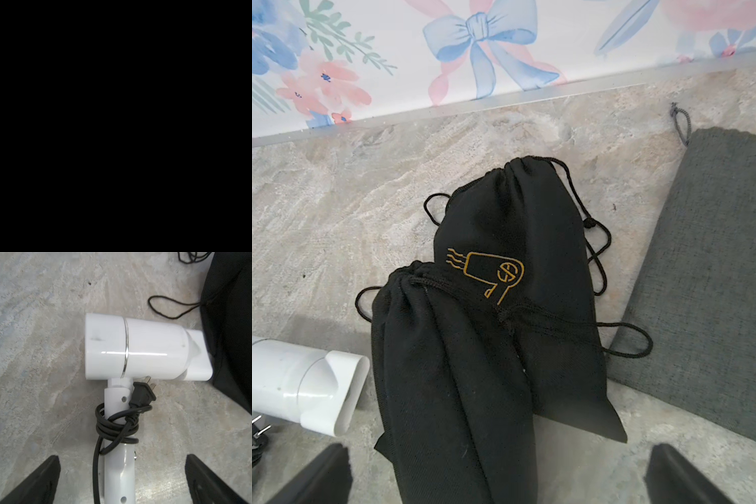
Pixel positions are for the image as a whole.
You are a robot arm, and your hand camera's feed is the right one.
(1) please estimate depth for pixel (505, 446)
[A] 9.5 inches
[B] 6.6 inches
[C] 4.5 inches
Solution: [A] 9.5 inches
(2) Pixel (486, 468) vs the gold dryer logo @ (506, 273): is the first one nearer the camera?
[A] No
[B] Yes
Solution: [B] Yes
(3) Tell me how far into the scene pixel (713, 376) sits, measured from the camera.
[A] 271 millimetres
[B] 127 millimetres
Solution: [A] 271 millimetres
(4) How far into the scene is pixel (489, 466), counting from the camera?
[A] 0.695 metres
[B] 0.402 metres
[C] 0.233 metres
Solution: [C] 0.233 metres
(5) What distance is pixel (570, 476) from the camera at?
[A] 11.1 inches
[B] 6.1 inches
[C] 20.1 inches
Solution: [A] 11.1 inches
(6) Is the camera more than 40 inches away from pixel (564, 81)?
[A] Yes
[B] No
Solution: [B] No
